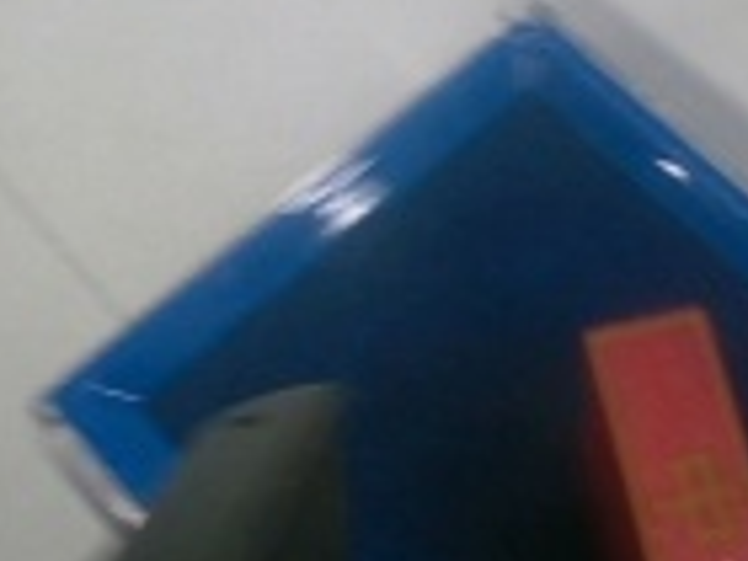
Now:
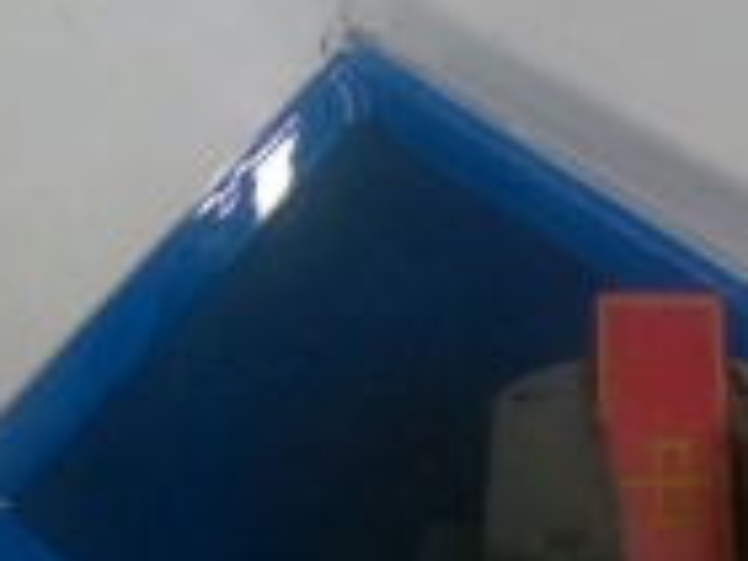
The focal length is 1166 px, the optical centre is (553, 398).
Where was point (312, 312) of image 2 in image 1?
[457, 267]
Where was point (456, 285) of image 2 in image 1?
[600, 265]
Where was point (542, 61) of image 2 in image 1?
[700, 64]
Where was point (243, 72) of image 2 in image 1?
[408, 25]
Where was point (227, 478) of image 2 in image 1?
[353, 412]
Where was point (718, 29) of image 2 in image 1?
out of view
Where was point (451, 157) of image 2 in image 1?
[612, 142]
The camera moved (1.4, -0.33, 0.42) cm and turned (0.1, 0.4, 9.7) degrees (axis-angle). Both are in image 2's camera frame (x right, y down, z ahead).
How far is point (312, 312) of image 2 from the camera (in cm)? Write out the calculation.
Match in image 1: (457, 267)
Lens distortion: small
Without the rotation = (457, 267) rotated by (-0.1, -0.4, -9.7) degrees = (428, 288)
Disparity in x = 428 - 312 = 116 px
Pixels from centre = 428 - 553 = -125 px
Depth = (focal length * move right - pixels from centre * move ahead) / disparity = (1166 * 1.4 - (-125) * 0.42) / 116 = (1632.4 - (-52.5)) / 116 = 1684.9 / 116 = 14.5 cm
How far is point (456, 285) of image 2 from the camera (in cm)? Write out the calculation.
Match in image 1: (600, 265)
Lens distortion: small
Without the rotation = (600, 265) rotated by (-0.1, -0.4, -9.7) degrees = (569, 262)
Disparity in x = 569 - 456 = 113 px
Pixels from centre = 569 - 553 = 16 px
Depth = (focal length * move right - pixels from centre * move ahead) / disparity = (1166 * 1.4 - 16 * 0.42) / 113 = (1632.4 - 6.72) / 113 = 1625.68 / 113 = 14.4 cm
